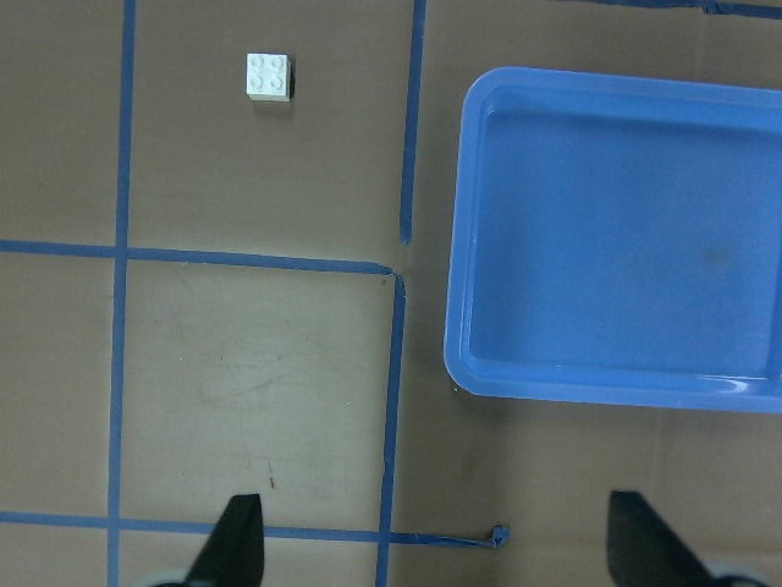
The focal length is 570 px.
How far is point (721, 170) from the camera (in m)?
0.486
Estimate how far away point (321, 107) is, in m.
0.477
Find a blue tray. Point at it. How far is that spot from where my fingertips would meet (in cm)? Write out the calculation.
Where the fingertips would meet: pixel (438, 499), depth ≈ 16.0 cm
Blue tray: pixel (617, 219), depth ≈ 48.8 cm
Ahead = object depth - fingertip depth = 48.8 - 16.0 = 32.8 cm
Right of the fingertips ≈ 18.0 cm
Down from the fingertips ≈ -12.3 cm
Distance = √(ahead² + right² + down²) = √(32.8² + 18.0² + (-12.3)²) = 39.4 cm
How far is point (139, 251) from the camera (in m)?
0.483
